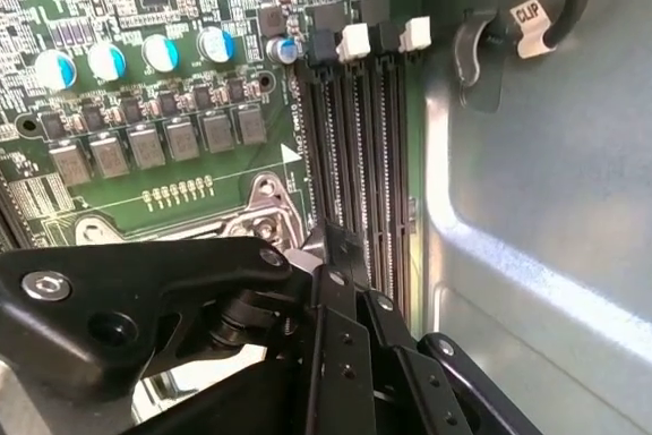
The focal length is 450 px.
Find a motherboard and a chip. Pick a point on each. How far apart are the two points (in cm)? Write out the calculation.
Motherboard: pixel (121, 119), depth ≈ 12.4 cm
Chip: pixel (216, 125), depth ≈ 12.9 cm
Gap in the image plane ≈ 2.5 cm
Depth gap = 12.9 − 12.4 = 0.5 cm
Distance = √(gap in the image plane² + depth gap²) = √(2.5² + 0.5²) = 2.5 cm
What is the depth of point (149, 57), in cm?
11.6
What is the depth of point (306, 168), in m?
0.153
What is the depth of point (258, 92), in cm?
13.5
